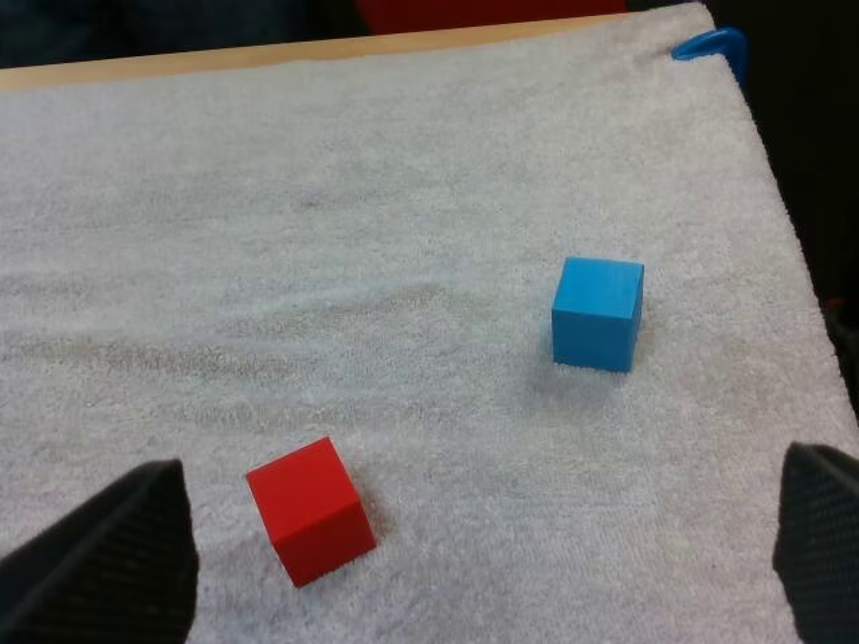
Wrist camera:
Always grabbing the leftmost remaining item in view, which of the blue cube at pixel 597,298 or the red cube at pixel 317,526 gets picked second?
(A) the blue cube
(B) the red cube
(A)
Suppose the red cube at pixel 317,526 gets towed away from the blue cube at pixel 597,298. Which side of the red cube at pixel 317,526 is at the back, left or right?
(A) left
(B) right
(B)
